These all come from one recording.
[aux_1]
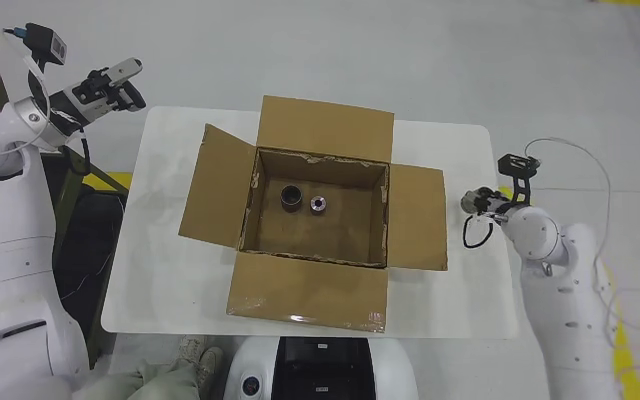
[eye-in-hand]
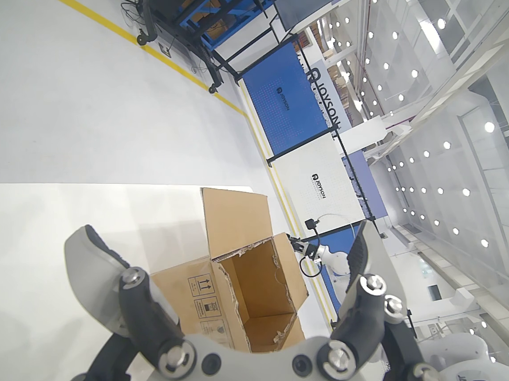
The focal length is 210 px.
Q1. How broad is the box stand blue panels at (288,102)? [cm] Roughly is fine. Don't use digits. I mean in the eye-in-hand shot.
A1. Eighty-eight centimetres

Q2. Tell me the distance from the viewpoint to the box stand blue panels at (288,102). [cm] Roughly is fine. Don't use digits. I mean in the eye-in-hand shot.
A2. Three hundred seventeen centimetres

